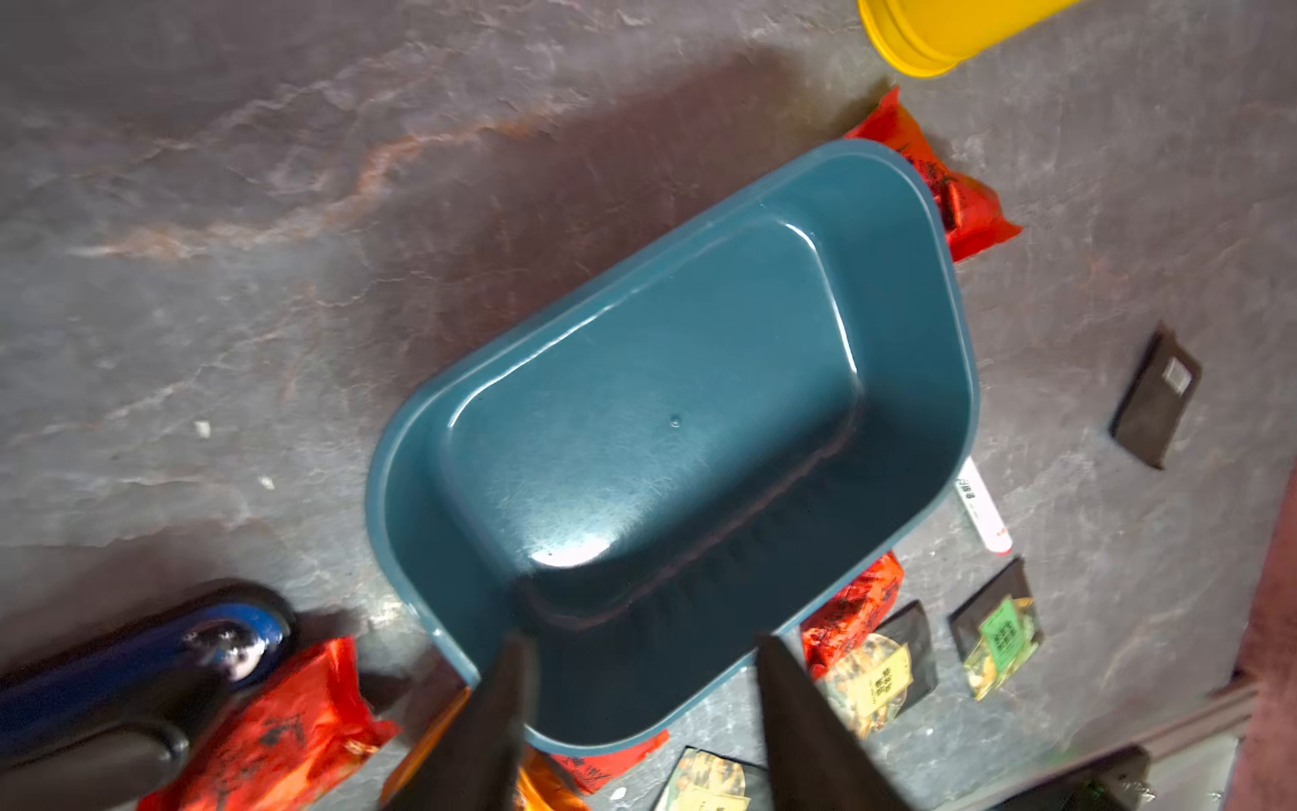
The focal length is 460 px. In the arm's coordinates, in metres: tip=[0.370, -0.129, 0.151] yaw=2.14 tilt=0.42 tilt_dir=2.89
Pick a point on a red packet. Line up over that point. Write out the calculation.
Red packet: pixel (975, 221)
Going straight down, the gripper lands at: (557, 460)
Gap right in the picture ≈ 0.198 m
Gap up in the picture ≈ 0.107 m
Picture right, in the arm's axes = (cos(yaw), sin(yaw)) = (cos(2.14), sin(2.14)) = (-0.539, 0.842)
Picture up, in the arm's axes = (-sin(yaw), cos(yaw)) = (-0.842, -0.539)
Move = gap right · picture right + gap up · picture up = 0.198 · (-0.539, 0.842) + 0.107 · (-0.842, -0.539) = (-0.197, 0.109) m
Goal = tip + move = (0.370, -0.129) + (-0.197, 0.109) = (0.173, -0.020) m
Length of the move = √((-0.197)² + 0.109²) = 0.225 m
Lined up to begin with (within 0.02 m)? 0.225 ≥ 0.02, so no
